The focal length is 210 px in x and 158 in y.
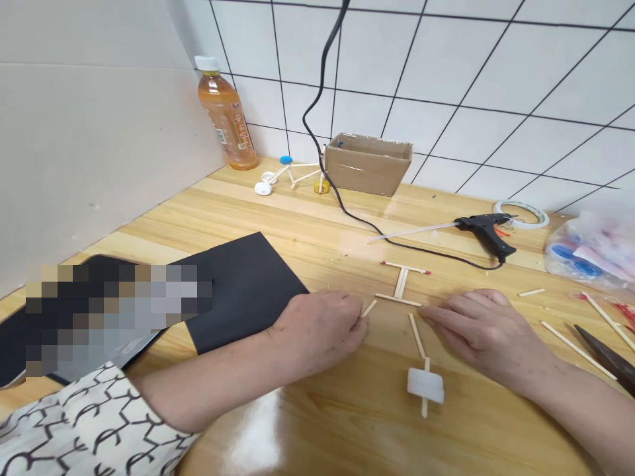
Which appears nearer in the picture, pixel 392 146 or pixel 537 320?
pixel 537 320

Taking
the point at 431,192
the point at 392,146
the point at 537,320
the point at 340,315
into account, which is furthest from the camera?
the point at 431,192

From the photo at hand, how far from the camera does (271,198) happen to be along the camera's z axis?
40.0 cm

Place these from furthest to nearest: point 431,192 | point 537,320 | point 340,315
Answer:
point 431,192 → point 537,320 → point 340,315

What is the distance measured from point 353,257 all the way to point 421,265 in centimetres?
10.3

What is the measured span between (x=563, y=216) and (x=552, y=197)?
54 mm

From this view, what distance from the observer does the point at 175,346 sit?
0.229 m

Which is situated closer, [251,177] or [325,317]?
[325,317]

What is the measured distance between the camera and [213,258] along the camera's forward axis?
30.6 centimetres

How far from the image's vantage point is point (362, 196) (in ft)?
1.350

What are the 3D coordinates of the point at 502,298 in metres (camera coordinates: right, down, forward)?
(0.198, 0.085, 0.211)

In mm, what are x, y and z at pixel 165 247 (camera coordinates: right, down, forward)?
(-222, 19, 316)

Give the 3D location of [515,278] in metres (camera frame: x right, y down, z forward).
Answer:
(0.294, 0.080, 0.291)

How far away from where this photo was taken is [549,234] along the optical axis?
35.4 cm

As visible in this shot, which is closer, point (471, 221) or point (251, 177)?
point (471, 221)

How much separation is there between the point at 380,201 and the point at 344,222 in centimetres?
10.6

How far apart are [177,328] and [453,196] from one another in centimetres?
54.5

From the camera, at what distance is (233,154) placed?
426 mm

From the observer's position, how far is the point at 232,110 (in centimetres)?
35.2

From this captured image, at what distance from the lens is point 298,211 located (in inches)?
14.82

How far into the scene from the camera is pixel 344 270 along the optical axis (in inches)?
11.56

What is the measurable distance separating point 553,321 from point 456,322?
180 mm

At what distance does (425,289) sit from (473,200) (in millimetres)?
307
